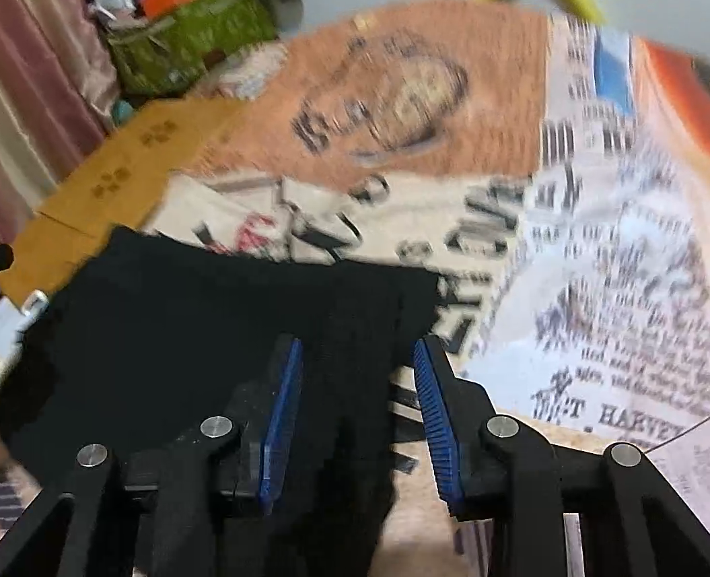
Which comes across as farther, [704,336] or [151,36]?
[151,36]

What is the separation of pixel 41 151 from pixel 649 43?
1.743m

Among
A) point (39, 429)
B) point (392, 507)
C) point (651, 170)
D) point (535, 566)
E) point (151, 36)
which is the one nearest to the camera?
point (535, 566)

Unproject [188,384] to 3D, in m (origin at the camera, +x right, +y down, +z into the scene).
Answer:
(-0.094, 0.056, 0.220)

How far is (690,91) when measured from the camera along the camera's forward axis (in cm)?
32.7

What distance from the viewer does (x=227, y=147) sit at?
481 mm

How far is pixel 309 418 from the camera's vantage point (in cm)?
18.2

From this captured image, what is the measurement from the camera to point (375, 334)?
21.1 cm

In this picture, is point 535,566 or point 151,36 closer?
point 535,566

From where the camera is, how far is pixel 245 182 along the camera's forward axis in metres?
0.449

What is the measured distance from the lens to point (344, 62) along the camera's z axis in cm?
51.2

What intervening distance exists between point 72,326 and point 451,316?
273mm

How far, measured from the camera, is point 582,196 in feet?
0.849

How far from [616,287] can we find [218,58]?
1091 millimetres

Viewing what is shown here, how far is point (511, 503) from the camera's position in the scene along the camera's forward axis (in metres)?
0.060

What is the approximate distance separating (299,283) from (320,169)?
0.226m

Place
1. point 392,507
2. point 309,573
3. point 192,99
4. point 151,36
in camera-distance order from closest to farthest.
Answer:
point 309,573
point 392,507
point 192,99
point 151,36

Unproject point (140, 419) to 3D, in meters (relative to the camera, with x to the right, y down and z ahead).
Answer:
(-0.122, 0.078, 0.209)

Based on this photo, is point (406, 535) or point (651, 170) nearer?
point (406, 535)

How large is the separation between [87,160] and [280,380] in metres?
0.826

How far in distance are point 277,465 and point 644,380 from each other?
16.9 cm

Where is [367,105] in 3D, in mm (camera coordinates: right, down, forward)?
(15, -227, 485)

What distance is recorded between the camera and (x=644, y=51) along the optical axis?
0.371 m
